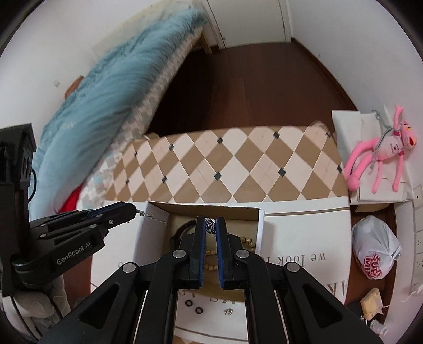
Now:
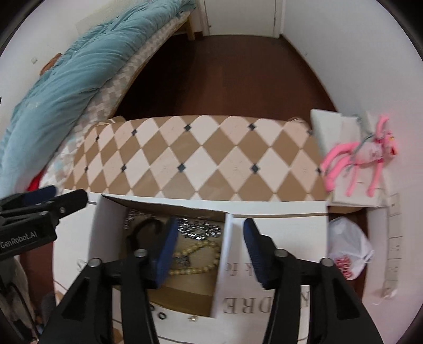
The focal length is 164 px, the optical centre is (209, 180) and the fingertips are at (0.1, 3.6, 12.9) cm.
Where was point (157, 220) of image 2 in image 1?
[197, 223]
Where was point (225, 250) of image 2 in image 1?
[259, 245]
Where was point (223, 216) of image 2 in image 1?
[257, 214]
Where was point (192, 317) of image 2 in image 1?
[228, 310]
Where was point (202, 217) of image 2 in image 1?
[238, 217]
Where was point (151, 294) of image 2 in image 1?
[188, 292]
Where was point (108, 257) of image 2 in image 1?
[152, 258]
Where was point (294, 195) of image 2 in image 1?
[318, 193]
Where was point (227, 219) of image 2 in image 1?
[260, 215]
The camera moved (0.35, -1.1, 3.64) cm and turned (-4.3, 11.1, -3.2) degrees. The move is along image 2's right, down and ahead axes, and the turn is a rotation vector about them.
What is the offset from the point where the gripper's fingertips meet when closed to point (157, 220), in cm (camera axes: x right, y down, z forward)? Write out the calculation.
In image 1: (197, 223)
Lens distortion: too large to triangulate
Depth by eye: about 22.7 cm
Right of the camera: about -7.8 cm
Down from the camera: about 6.0 cm
From the fingertips = (right, down, depth) - fingertips = (-7.8, 6.0, 22.7) - (0.1, 3.6, 12.9) = (-7.9, 2.4, 9.8) cm
Between the fingers? no
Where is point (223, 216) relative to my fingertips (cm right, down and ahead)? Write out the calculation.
In image 1: (257, 214)
Lens distortion: too large to triangulate
Depth by eye: about 18.8 cm
Right of the camera: about 1.6 cm
Down from the camera: about 4.3 cm
From the fingertips = (right, down, depth) - fingertips = (1.6, 4.3, 18.8) - (0.1, 3.6, 12.9) = (1.5, 0.7, 5.9) cm
Between the fingers? no
